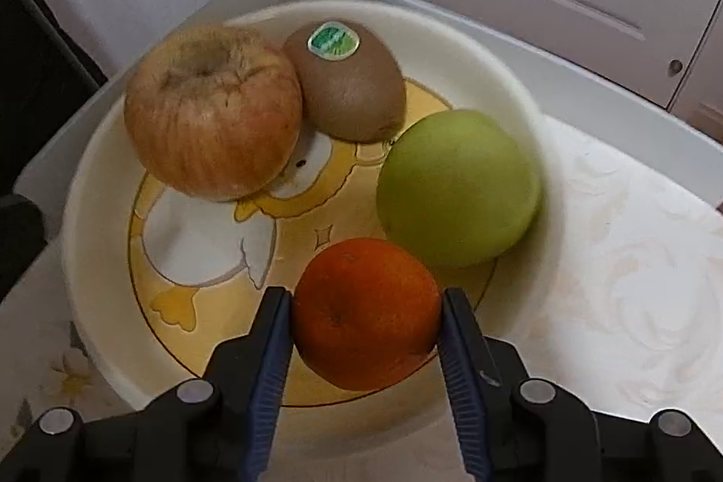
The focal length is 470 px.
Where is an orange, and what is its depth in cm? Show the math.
Location: (364, 310)
Edges: (294, 312), (439, 318)
Size in the image = sqrt((439 - 294)**2 + (318 - 312)**2) = 145 px
Physical size ~ 3.6 cm
Distance = focal length * physical size / size in the image = 470 * 3.6 / 145 = 11.7 cm
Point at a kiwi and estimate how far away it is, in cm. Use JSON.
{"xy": [345, 80], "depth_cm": 18.5}
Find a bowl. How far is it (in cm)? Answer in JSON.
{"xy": [88, 213], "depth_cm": 17.9}
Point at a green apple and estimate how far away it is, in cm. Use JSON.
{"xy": [458, 186], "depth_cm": 14.3}
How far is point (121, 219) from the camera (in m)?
0.194
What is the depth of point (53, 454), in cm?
5.6
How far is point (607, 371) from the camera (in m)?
0.150
